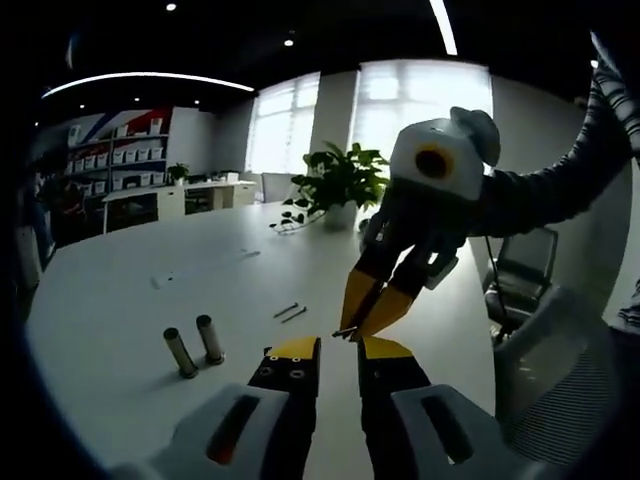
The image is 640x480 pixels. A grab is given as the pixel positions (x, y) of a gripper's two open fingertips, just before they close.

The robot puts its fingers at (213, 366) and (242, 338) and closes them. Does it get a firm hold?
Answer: No

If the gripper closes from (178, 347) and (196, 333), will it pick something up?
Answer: No

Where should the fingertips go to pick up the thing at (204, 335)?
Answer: [[193, 343], [226, 335]]

